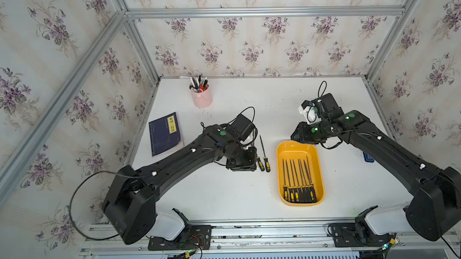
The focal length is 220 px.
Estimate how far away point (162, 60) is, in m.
1.184
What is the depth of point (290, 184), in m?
0.860
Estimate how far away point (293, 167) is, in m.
0.902
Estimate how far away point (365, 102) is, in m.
1.146
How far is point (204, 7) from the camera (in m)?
0.972
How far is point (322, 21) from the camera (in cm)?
103.8
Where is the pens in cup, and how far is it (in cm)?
(198, 85), 106.3 cm
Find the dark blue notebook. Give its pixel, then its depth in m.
(164, 130), 1.002 m
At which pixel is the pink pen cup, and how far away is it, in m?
(203, 99), 1.038 m
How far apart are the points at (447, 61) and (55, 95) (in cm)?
126.2
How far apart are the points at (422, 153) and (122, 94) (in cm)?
128.0
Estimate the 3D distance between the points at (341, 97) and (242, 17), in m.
0.629
